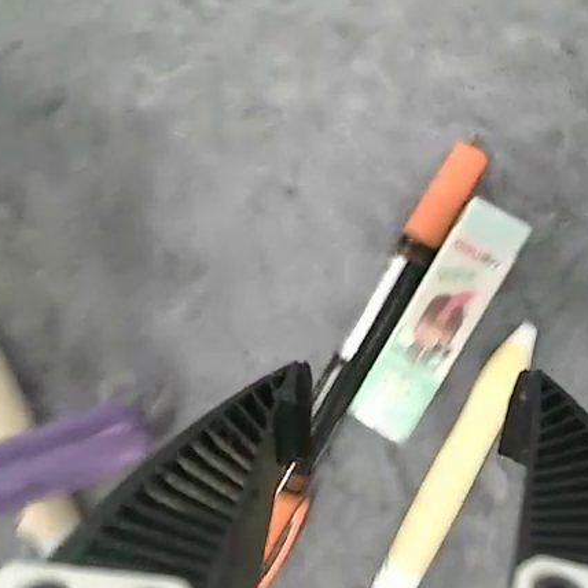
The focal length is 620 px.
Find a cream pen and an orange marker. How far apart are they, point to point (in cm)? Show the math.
Cream pen: pixel (458, 469), depth ~ 15.6 cm
Orange marker: pixel (388, 291), depth ~ 15.8 cm
Offset in the image plane ~ 4.8 cm
Depth offset = 15.8 - 15.6 = 0.2 cm
Total distance = sqrt(offset in the image plane**2 + depth offset**2) = sqrt(4.8**2 + 0.2**2) = 4.8 cm
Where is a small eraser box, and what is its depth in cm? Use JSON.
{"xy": [441, 318], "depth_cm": 15.0}
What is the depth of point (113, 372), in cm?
18.6
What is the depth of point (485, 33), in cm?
16.2
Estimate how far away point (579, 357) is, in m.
0.157
